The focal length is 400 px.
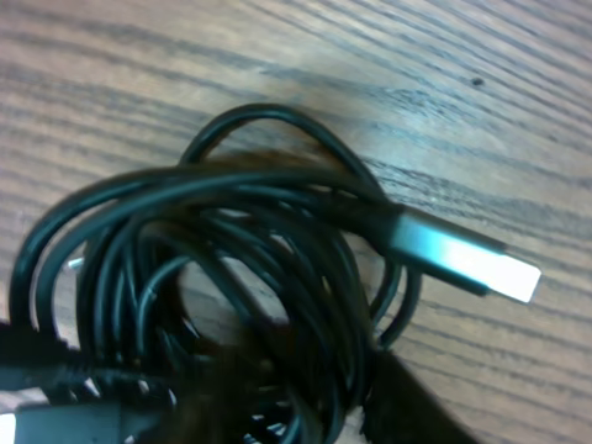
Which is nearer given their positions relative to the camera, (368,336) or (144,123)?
(368,336)

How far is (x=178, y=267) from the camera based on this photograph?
12.2 centimetres

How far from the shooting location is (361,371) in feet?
0.35

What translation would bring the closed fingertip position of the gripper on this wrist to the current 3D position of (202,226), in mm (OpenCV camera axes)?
(-30, -33, 20)

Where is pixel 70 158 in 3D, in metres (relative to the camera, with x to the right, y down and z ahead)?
(-0.076, -0.021, 0.138)

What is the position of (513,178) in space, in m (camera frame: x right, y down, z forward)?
(0.073, -0.015, 0.130)

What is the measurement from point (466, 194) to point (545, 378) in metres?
0.07

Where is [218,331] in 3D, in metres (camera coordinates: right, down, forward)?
(-0.027, 0.038, 0.141)

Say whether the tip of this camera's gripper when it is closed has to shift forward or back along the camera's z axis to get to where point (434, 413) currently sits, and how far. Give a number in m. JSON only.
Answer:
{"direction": "back", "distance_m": 0.034}

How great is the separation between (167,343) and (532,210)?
0.13 metres

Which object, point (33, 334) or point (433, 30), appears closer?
point (33, 334)

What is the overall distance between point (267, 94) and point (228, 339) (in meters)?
0.08

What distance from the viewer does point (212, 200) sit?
11.3 centimetres

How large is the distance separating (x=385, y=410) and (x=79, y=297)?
9.3 centimetres

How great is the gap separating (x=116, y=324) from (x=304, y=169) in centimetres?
7.1

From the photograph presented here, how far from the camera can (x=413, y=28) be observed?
0.13 metres

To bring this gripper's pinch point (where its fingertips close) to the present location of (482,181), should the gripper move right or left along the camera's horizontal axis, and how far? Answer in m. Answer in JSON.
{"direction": "right", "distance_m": 0.058}

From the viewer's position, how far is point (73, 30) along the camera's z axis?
132 millimetres

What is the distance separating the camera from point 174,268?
0.12m

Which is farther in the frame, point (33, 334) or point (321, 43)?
point (321, 43)

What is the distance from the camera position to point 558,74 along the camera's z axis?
0.12 m

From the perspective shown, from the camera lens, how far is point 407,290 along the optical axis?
133 mm

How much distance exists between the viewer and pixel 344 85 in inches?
5.09

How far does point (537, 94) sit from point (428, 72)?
0.04 m

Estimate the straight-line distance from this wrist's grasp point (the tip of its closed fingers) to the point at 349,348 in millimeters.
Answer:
17
